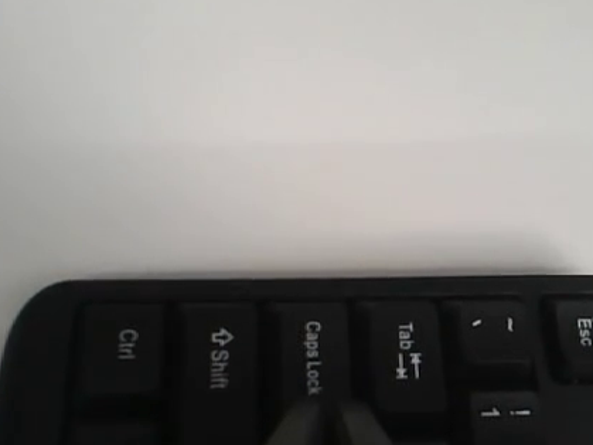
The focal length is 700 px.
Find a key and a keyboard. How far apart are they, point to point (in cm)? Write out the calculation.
Key: pixel (119, 359), depth ~ 14.0 cm
Keyboard: pixel (522, 390), depth ~ 14.3 cm
Difference in the image plane ~ 8.2 cm
Depth difference = 14.3 - 14.0 = 0.3 cm
Straight-line distance = sqrt(difference in the image plane**2 + depth difference**2) = sqrt(8.2**2 + 0.3**2) = 8.2 cm
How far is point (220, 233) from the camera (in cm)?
17.3
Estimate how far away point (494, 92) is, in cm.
19.6
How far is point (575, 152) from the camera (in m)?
0.191
